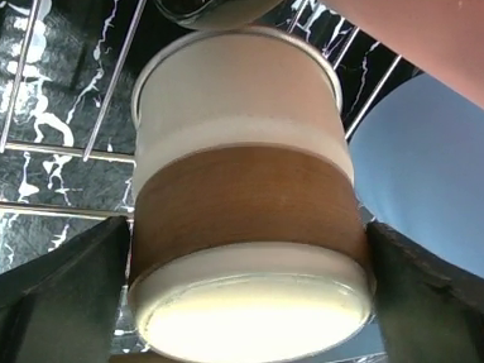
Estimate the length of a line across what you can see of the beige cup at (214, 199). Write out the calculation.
Actual size: about 5.9 cm
Edge pixels: (134, 208), (353, 186)
Apparent size = sqrt((353 - 134)^2 + (208 - 186)^2) = 220 px
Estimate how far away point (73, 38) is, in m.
0.18
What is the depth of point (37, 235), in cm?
23.9
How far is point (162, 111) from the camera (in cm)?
13.9
